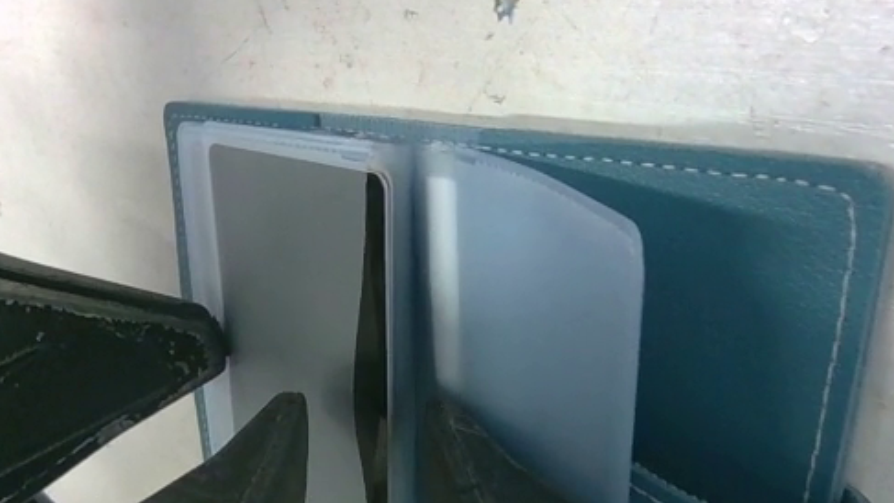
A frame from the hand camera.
Is the grey credit card inside 0.097 m of the manipulator's finger tips? Return JSON.
=> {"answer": true}
